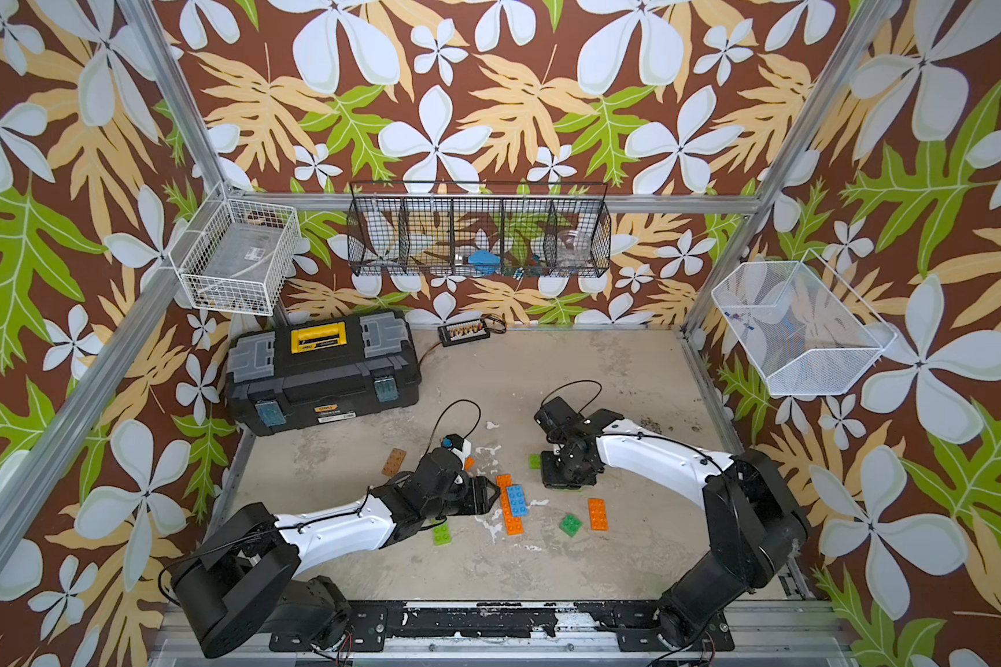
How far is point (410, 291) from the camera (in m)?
1.185
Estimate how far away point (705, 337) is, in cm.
121.5
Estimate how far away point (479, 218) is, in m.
0.968
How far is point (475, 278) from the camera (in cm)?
114.4
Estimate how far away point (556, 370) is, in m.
1.132
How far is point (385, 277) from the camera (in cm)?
113.5
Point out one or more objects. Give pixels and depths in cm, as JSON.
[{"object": "black power strip", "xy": [451, 334], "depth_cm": 120.1}, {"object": "aluminium frame post", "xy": [758, 215], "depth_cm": 95.9}, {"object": "coiled dark cable", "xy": [505, 329], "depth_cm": 123.1}, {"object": "black wire basket", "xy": [474, 228], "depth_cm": 98.5}, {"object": "black toolbox yellow handle", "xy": [303, 371], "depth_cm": 90.9}, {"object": "dark green square lego brick", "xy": [569, 523], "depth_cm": 86.4}]
